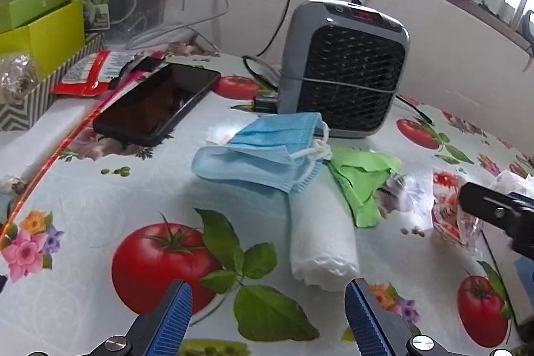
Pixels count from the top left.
how wide would u say the white towel is
[mm] Digits only.
Answer:
41
Calculate the distance from the black phone @ (143, 116) to the blue face mask @ (277, 153). [mm] Digits only.
Answer:
147
I want to know how far the green cloth @ (359, 172) is from the white towel @ (322, 250). [mm] Digits only.
Answer:
86
